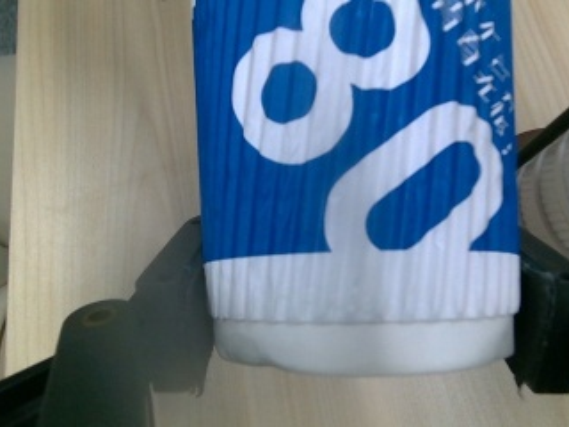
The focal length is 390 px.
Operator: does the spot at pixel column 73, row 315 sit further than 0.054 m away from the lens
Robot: yes
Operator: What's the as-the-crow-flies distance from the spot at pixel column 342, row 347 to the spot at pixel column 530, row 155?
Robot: 0.142 m
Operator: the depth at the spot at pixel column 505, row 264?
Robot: 0.064 m
